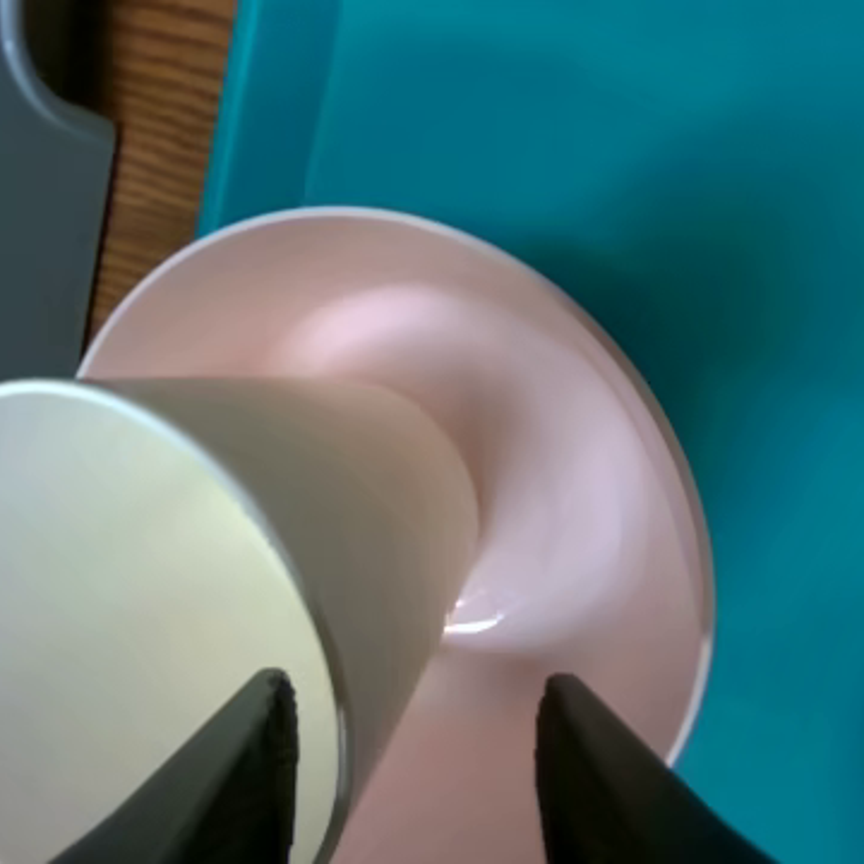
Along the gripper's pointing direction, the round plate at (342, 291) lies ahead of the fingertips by 2.9 inches.
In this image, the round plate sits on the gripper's left.
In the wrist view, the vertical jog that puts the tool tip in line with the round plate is 1.3 inches up.
